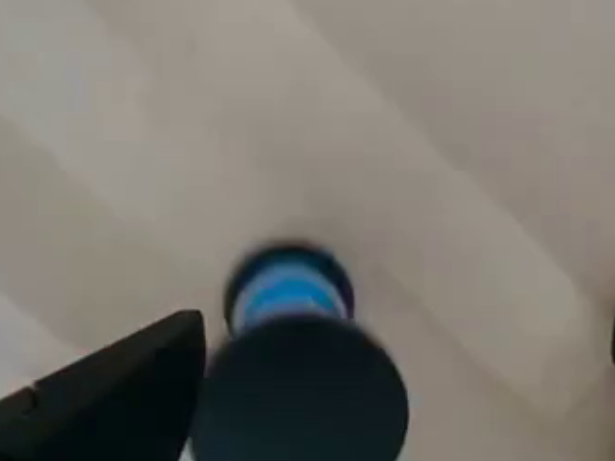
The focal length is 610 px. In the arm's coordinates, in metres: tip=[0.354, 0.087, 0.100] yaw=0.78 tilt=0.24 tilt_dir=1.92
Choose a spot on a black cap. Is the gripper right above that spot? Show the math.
Black cap: pixel (301, 404)
Where the gripper would land: (358, 241)
Offset right in the picture ≈ -0.021 m
Offset up in the picture ≈ -0.020 m
Picture right, in the arm's axes = (cos(yaw), sin(yaw)) = (cos(0.78), sin(0.78)) = (0.711, 0.703)
Picture up, in the arm's axes = (-sin(yaw), cos(yaw)) = (-0.703, 0.711)
Move = offset right × picture right + offset up × picture up = -0.021 × (0.711, 0.703) + (-0.020) × (-0.703, 0.711) = (-0.001, -0.029) m
New position = tip + move = (0.354, 0.087) + (-0.001, -0.029) = (0.353, 0.058) m
Length of the move = √((-0.001)² + (-0.029)²) = 0.029 m
Lined up (within 0.02 m)? 0.029 ≥ 0.02, so no
